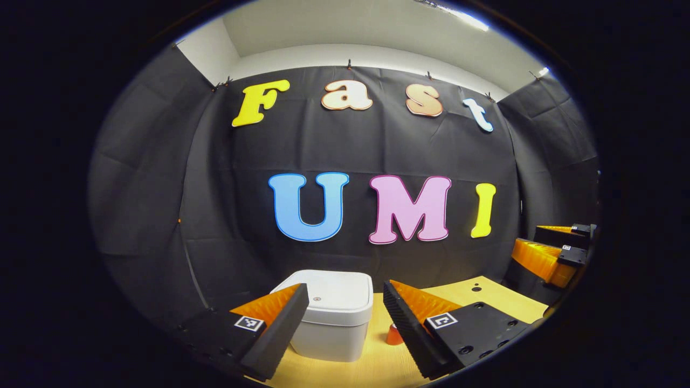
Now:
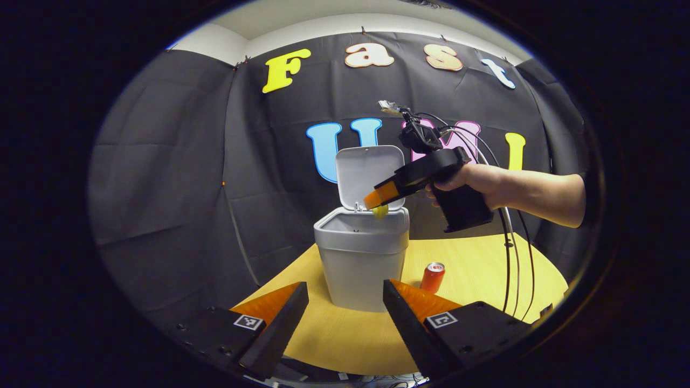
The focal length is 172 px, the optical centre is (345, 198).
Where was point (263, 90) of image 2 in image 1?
[232, 123]
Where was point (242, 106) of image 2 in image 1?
[210, 138]
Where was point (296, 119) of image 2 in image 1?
[259, 164]
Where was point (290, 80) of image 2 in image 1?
[261, 115]
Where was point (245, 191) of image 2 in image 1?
[201, 232]
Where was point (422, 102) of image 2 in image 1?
[394, 155]
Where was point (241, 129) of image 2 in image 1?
[205, 163]
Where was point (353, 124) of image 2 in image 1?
[319, 178]
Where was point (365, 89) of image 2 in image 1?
[337, 137]
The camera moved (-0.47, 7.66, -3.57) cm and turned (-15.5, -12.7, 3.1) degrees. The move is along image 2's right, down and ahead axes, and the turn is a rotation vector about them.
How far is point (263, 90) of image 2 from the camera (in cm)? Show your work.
Match in image 1: (232, 123)
Lens distortion: too large to triangulate
Estimated depth ~ 64.3 cm
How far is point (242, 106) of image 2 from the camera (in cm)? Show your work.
Match in image 1: (210, 138)
Lens distortion: too large to triangulate
Estimated depth ~ 66.4 cm
